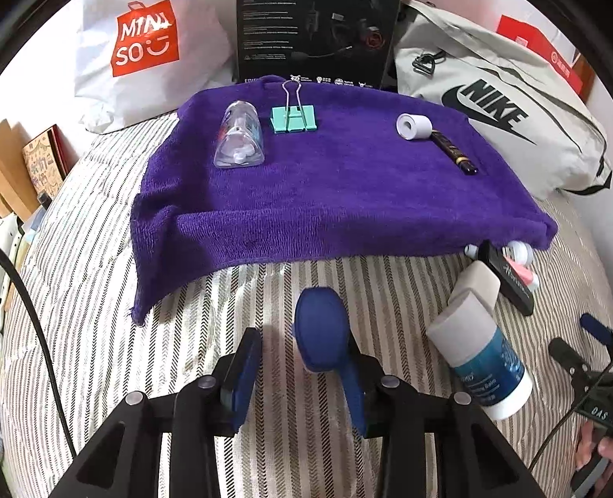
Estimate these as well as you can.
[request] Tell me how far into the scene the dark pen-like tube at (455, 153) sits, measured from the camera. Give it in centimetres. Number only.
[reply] 22.8
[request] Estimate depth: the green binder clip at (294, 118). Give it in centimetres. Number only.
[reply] 21.9
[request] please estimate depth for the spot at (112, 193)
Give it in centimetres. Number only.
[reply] 17.9
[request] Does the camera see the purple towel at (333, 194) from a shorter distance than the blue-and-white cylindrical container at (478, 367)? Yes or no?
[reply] No
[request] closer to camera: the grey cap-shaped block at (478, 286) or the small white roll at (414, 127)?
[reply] grey cap-shaped block
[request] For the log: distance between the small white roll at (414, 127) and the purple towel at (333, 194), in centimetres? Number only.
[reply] 14.0
